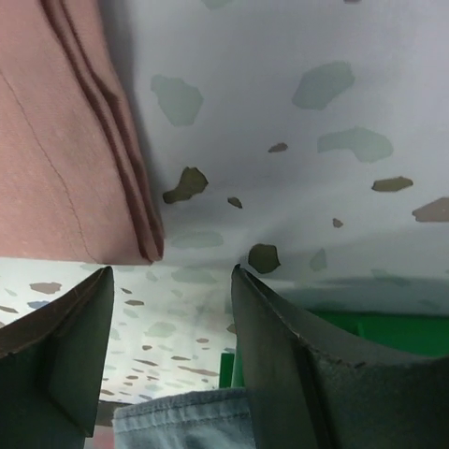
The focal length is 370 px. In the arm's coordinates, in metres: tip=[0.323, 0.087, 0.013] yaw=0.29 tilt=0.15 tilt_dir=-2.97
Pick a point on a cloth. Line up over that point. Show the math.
Cloth: pixel (4, 145)
Going straight down, the gripper lands at: (174, 260)
Offset right in the image: about -0.053 m
Offset up in the image: about 0.056 m
Image right, in the arm's axes = (cos(yaw), sin(yaw)) = (cos(0.29), sin(0.29)) = (0.958, 0.286)
Image up, in the arm's axes = (-sin(yaw), cos(yaw)) = (-0.286, 0.958)
Move = offset right * image right + offset up * image up = -0.053 * (0.958, 0.286) + 0.056 * (-0.286, 0.958) = (-0.067, 0.038) m
New position = tip + move = (0.323, 0.087) + (-0.067, 0.038) = (0.256, 0.125) m
Distance to move = sqrt((-0.067)^2 + 0.038^2) = 0.077 m
Lined up to begin with (within 0.02 m)? 0.077 >= 0.02, so no
